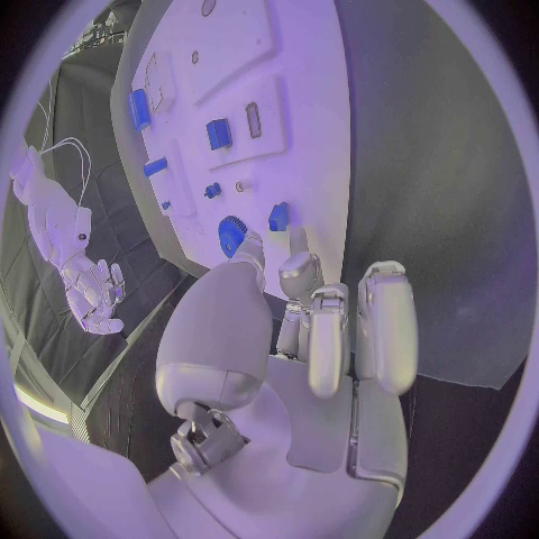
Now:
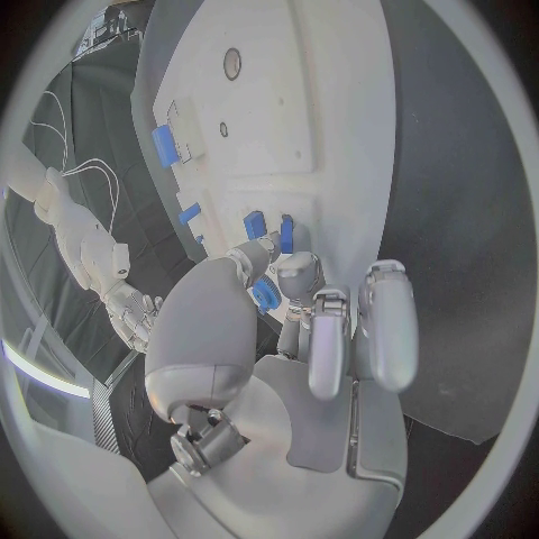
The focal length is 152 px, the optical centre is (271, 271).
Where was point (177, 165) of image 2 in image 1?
[148, 130]
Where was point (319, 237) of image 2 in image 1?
[287, 120]
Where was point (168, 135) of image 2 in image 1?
[143, 97]
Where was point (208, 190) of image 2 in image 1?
[176, 139]
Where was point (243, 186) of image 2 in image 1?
[209, 108]
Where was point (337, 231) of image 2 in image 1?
[304, 104]
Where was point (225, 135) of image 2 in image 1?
[196, 61]
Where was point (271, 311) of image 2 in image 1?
hidden
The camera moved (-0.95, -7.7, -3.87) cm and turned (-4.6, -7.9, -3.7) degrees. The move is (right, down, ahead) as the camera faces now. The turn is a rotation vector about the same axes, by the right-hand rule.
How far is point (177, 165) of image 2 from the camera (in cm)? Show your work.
In image 1: (148, 130)
Lens distortion: too large to triangulate
Depth by eye ≈ 23.8 cm
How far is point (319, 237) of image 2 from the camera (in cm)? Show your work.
In image 1: (287, 120)
Lens distortion: too large to triangulate
Depth by eye ≈ 12.4 cm
